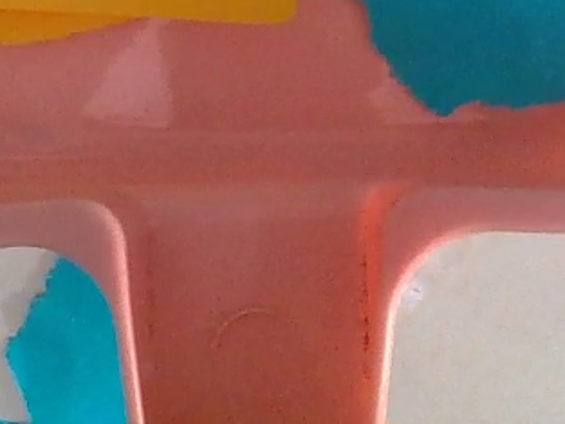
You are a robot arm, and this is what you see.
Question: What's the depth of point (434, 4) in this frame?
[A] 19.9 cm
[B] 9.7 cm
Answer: [B]

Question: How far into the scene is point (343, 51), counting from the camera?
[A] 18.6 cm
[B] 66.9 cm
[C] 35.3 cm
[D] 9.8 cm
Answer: [D]

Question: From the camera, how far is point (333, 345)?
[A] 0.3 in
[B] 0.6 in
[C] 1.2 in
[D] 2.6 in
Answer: [D]

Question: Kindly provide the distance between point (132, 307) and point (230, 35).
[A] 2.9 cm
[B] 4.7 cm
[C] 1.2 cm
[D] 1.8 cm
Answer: [B]

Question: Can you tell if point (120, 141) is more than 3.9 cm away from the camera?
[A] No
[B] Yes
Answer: [B]

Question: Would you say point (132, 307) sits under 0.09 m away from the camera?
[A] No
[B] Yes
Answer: [B]

